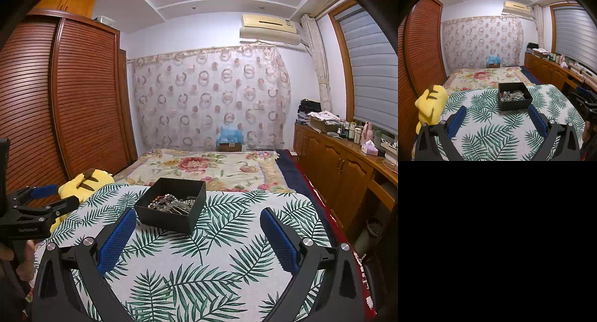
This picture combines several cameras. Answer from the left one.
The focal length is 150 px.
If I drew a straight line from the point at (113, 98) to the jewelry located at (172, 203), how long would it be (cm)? Roughly 126.2 cm
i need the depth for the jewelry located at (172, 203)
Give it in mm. Roughly 354 mm
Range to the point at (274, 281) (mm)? Roughly 171 mm
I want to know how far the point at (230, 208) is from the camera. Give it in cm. Roughly 35.5 cm
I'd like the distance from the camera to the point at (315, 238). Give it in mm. Roughly 220 mm
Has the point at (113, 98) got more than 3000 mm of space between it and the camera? No
